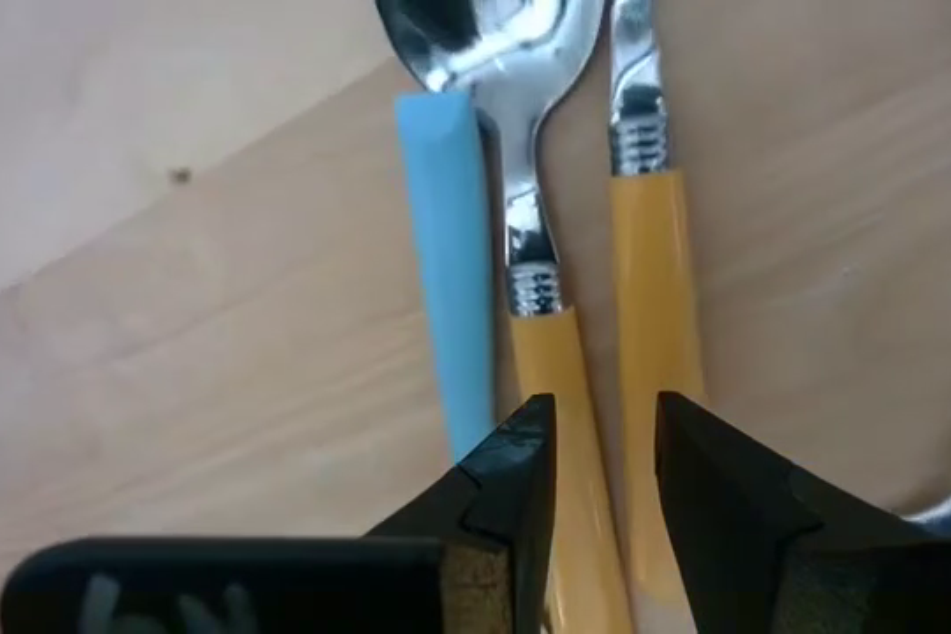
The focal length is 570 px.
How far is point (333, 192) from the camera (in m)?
0.119
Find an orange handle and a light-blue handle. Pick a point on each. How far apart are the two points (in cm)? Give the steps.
Orange handle: pixel (657, 323), depth ~ 10.9 cm
Light-blue handle: pixel (439, 131), depth ~ 10.6 cm
Gap in the image plane ~ 5.4 cm
Depth gap = 10.9 - 10.6 = 0.3 cm
Straight-line distance = sqrt(gap in the image plane**2 + depth gap**2) = sqrt(5.4**2 + 0.3**2) = 5.4 cm
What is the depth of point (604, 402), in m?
0.121
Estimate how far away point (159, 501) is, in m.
0.150
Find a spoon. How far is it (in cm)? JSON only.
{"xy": [501, 50], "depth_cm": 10.2}
